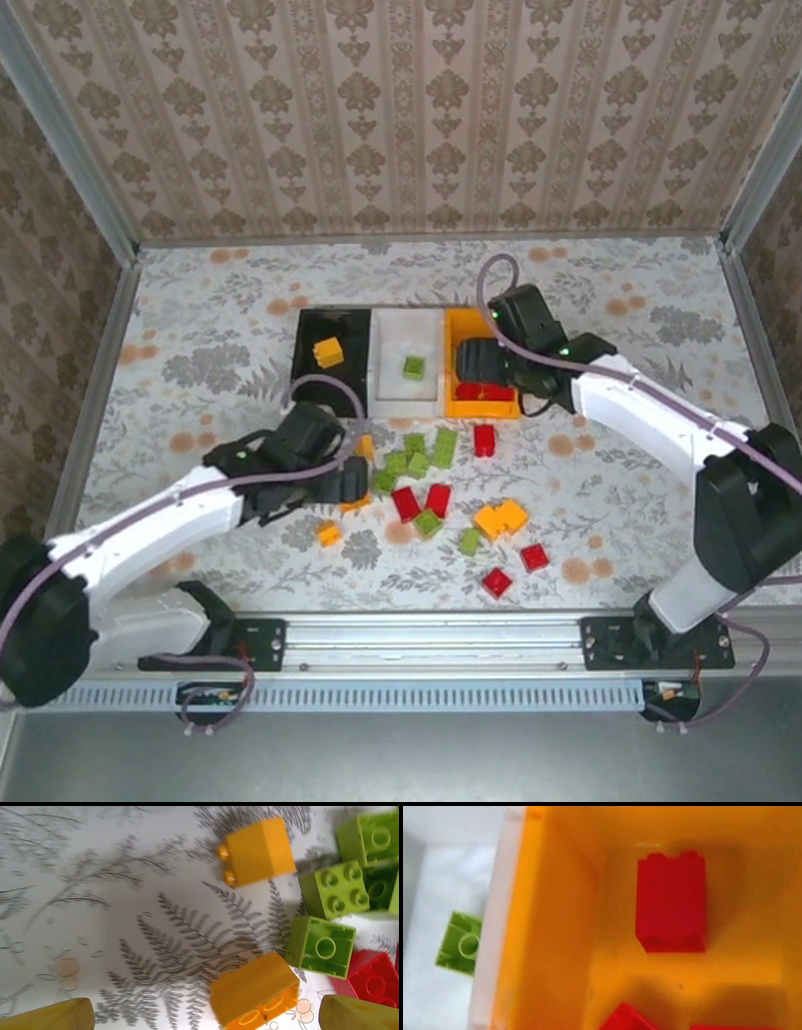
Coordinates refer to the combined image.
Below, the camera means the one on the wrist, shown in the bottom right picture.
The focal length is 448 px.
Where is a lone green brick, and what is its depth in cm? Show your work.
Location: (460, 943)
Endpoints: (453, 969), (469, 914)
Size in pixels = sqrt((469 - 453)^2 + (969 - 914)^2) = 57 px
Actual size ≈ 3.1 cm
Depth = focal length * actual size / size in pixels = 448 * 3.1 / 57 = 24.4 cm
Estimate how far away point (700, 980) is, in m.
0.227
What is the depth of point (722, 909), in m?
0.230
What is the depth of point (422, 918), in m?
0.274
